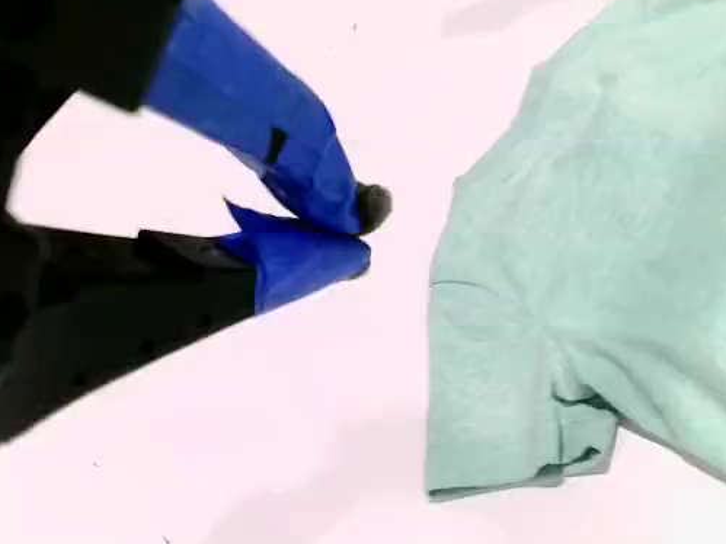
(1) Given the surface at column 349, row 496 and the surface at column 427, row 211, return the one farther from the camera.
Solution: surface at column 427, row 211
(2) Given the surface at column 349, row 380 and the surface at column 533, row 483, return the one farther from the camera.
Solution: surface at column 349, row 380
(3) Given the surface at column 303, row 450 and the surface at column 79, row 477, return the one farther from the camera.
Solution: surface at column 79, row 477
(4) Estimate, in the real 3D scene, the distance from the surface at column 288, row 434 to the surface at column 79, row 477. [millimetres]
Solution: 142
